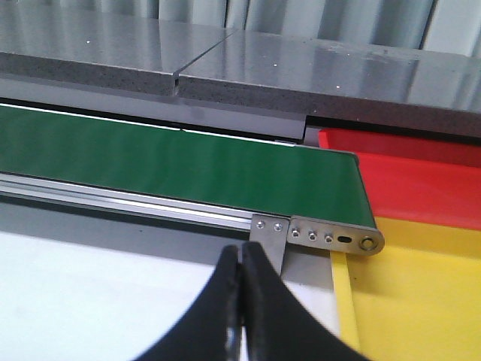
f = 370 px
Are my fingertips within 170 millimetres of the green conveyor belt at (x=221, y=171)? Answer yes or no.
no

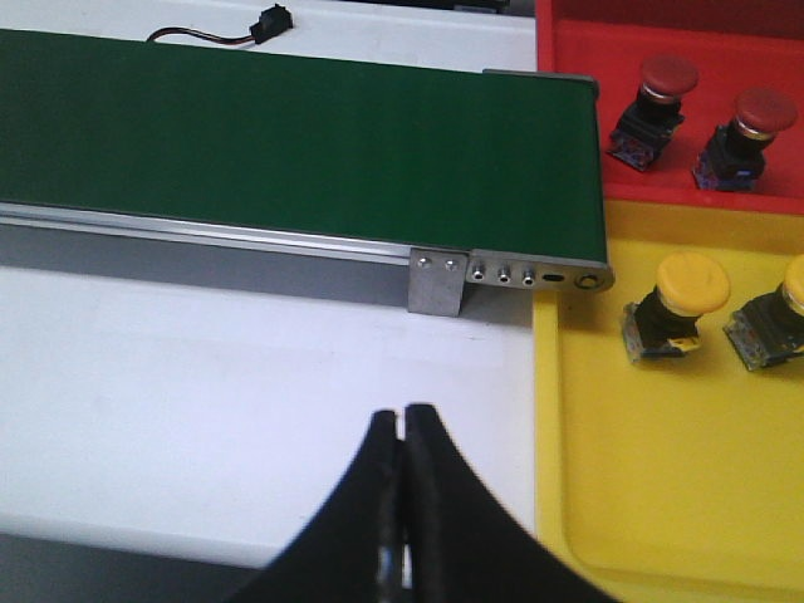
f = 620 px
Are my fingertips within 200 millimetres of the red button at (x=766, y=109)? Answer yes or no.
no

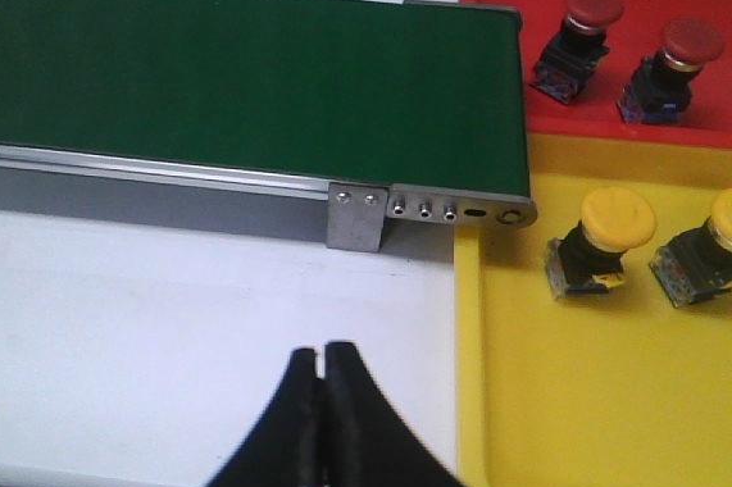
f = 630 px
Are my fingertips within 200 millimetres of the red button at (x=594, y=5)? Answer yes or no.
no

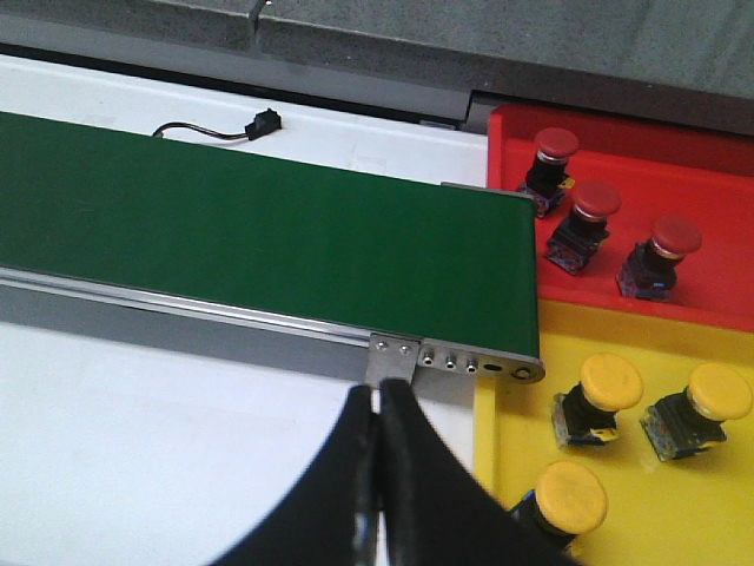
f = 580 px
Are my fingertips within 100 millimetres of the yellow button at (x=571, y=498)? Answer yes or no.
no

